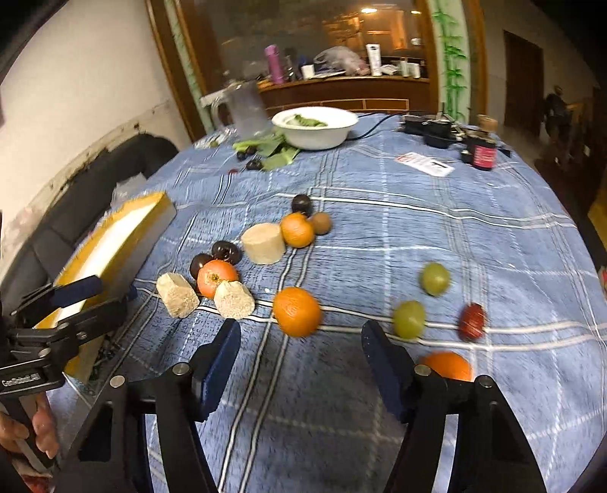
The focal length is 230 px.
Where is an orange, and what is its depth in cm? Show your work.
Position in the image: (298, 314)
Endpoints: (287, 287), (307, 335)
Apparent size = sqrt((307 - 287)**2 + (335 - 287)**2) = 52 px
Physical size ~ 3.5 cm
Depth = focal length * physical size / apparent size = 230 * 3.5 / 52 = 15.5 cm
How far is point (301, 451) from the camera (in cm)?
10.4
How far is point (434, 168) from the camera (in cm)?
28.7
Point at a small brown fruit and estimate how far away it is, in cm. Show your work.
Position in the image: (321, 221)
Endpoints: (317, 212), (326, 233)
Apparent size = sqrt((326 - 317)**2 + (233 - 212)**2) = 23 px
Physical size ~ 2.3 cm
Depth = focal length * physical size / apparent size = 230 * 2.3 / 23 = 23.0 cm
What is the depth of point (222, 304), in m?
0.17
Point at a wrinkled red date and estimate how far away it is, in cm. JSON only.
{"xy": [473, 315], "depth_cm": 12.6}
